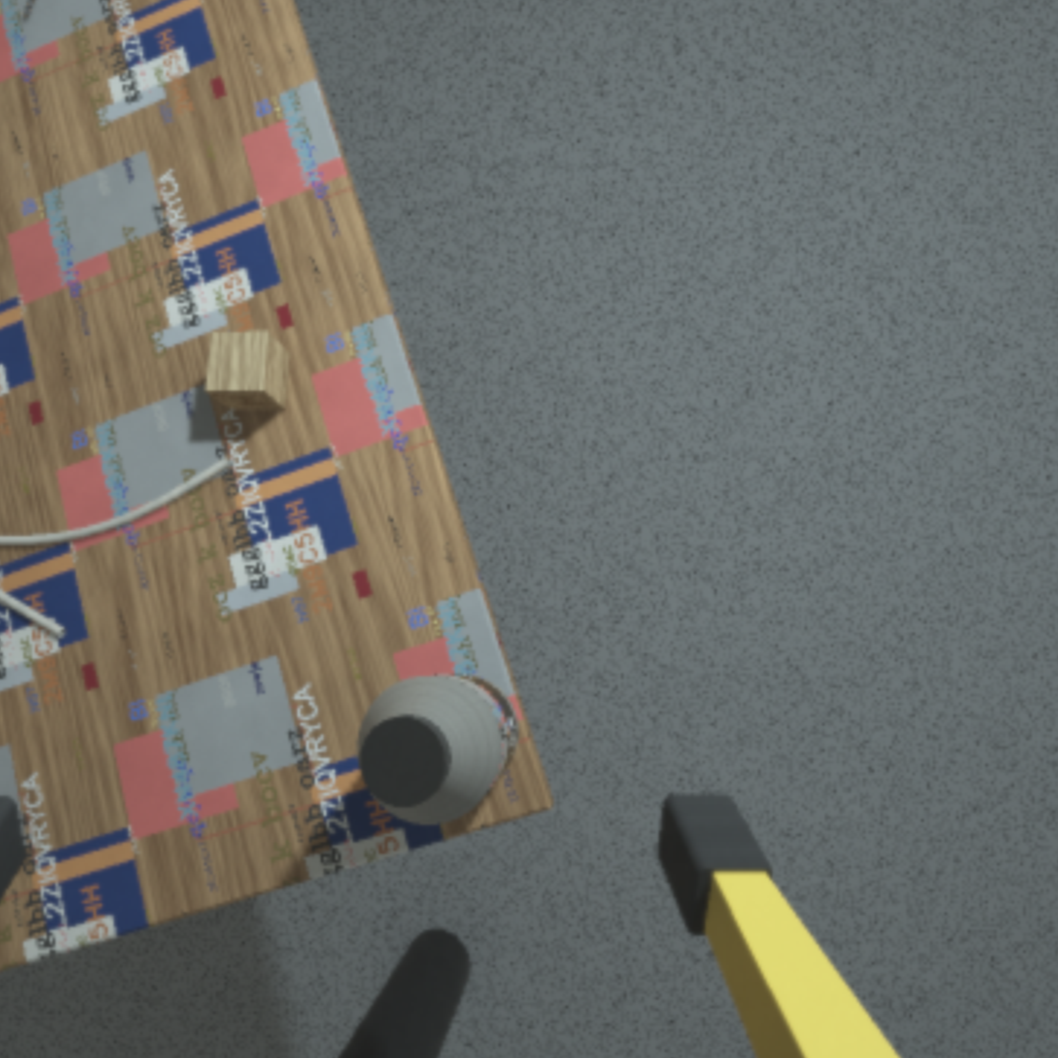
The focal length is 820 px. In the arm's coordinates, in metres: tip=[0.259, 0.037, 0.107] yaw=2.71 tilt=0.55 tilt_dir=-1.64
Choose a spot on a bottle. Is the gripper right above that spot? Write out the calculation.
Bottle: at (424, 756)
Going straight down, the gripper lands at: (485, 734)
Error right in the image ≈ -0.017 m
Error up in the image ≈ -0.004 m
Image right, in the arm's axes = (cos(yaw), sin(yaw)) = (cos(2.71), sin(2.71)) = (-0.908, 0.418)
Image up, in the arm's axes = (-sin(yaw), cos(yaw)) = (-0.418, -0.908)
Move = error right · image right + error up · image up = -0.017 · (-0.908, 0.418) + (-0.004) · (-0.418, -0.908) = (0.017, -0.003) m
New position = tip + move = (0.259, 0.037) + (0.017, -0.003) = (0.276, 0.034) m
Length of the move = √(0.017² + (-0.003)²) = 0.017 m
Lined up (within 0.02 m)? 0.017 < 0.02, so yes
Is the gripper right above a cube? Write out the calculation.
Cube: at (249, 371)
Going straight down, the gripper lands at: (485, 734)
Error right in the image ≈ -0.136 m
Error up in the image ≈ 0.182 m
Image right, in the arm's axes = (cos(yaw), sin(yaw)) = (cos(2.71), sin(2.71)) = (-0.908, 0.418)
Image up, in the arm's axes = (-sin(yaw), cos(yaw)) = (-0.418, -0.908)
Move = error right · image right + error up · image up = -0.136 · (-0.908, 0.418) + 0.182 · (-0.418, -0.908) = (0.047, -0.222) m
New position = tip + move = (0.259, 0.037) + (0.047, -0.222) = (0.306, -0.185) m
Length of the move = √(0.047² + (-0.222)²) = 0.227 m
Lined up (within 0.02 m)? 0.227 ≥ 0.02, so no
